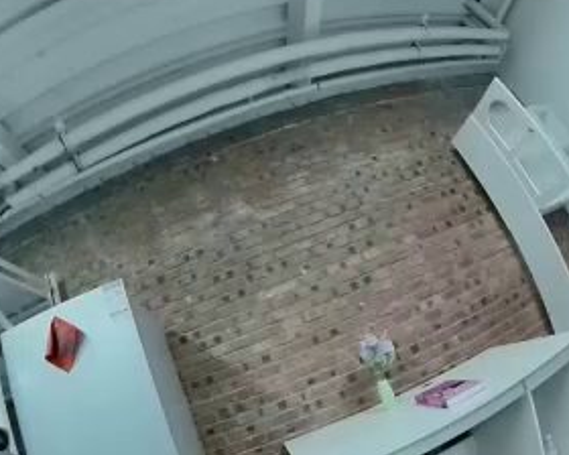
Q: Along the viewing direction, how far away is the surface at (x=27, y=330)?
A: It's 30.9 inches away.
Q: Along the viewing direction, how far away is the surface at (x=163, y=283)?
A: It's 62.5 inches away.
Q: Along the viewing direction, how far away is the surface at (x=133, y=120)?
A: It's 71.3 inches away.
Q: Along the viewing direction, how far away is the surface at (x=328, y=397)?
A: It's 56.5 inches away.
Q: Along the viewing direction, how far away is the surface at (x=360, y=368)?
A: It's 60.2 inches away.
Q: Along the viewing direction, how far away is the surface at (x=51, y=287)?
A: It's 55.3 inches away.
